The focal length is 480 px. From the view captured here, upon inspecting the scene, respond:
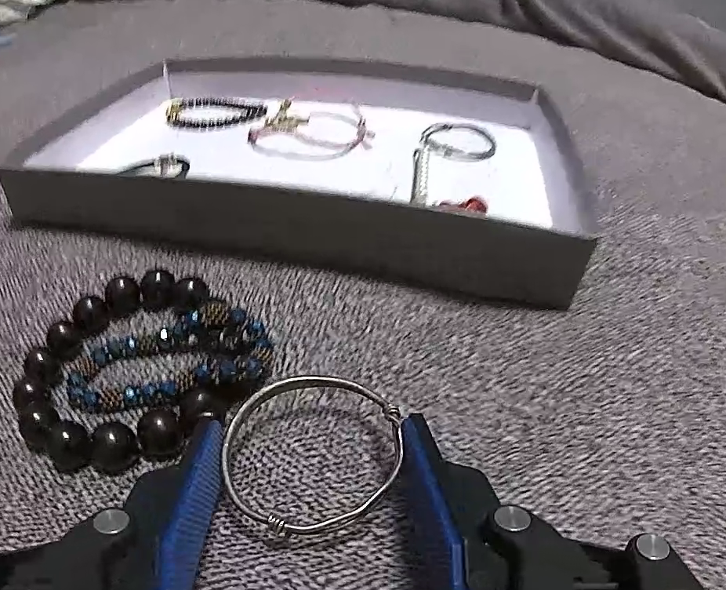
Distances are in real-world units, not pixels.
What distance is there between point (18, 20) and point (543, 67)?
1005 mm

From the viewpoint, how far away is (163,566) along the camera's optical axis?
0.212 feet

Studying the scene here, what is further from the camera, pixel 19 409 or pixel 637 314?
pixel 637 314

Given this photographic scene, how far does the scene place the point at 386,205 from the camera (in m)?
0.170

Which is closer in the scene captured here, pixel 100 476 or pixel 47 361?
pixel 100 476

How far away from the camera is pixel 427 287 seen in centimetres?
18.9

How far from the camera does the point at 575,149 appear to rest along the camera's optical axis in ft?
0.732

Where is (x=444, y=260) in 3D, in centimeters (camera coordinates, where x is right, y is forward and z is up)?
(3.1, 18.1, 1.3)

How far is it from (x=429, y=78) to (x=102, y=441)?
30.1 centimetres

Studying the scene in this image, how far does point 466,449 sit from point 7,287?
201 millimetres

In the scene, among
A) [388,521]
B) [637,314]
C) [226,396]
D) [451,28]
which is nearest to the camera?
[388,521]

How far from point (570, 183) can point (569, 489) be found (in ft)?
0.497

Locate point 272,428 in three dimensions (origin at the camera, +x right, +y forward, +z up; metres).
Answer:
(-0.027, 0.138, -0.040)

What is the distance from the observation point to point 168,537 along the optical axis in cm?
7.0

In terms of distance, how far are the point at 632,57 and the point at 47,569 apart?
794 mm

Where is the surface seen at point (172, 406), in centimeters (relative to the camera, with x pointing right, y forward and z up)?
(-5.9, 13.9, -3.5)

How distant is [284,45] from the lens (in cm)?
46.7

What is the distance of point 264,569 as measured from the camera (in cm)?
10.2

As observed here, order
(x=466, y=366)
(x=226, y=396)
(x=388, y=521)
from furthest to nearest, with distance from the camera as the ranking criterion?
(x=466, y=366) > (x=226, y=396) > (x=388, y=521)

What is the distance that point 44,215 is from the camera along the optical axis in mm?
211

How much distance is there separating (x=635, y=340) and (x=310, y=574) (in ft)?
0.490

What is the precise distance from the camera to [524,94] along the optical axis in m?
0.303

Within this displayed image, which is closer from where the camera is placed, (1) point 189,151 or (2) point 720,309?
(2) point 720,309
